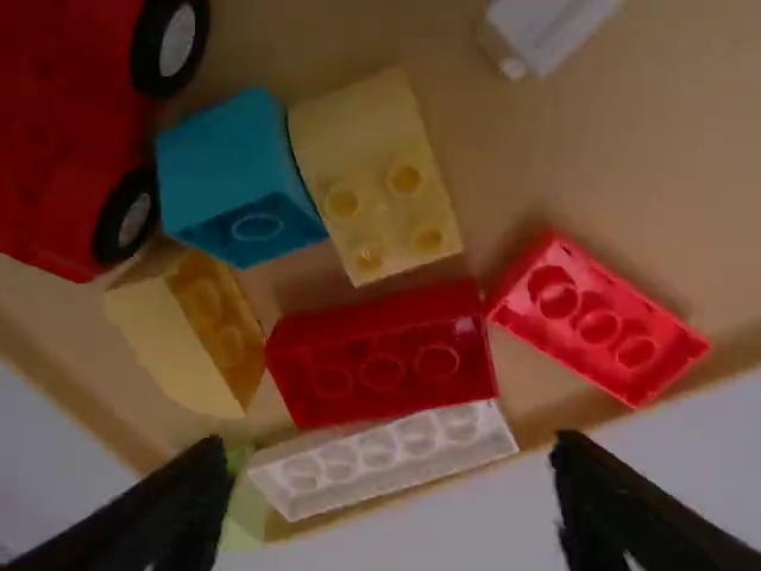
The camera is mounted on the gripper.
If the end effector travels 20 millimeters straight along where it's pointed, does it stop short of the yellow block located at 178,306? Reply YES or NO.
YES

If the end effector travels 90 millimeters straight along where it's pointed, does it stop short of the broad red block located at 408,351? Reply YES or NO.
NO

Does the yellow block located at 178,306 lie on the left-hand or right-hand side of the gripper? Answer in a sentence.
For alignment with the yellow block located at 178,306, the direction of travel is left.

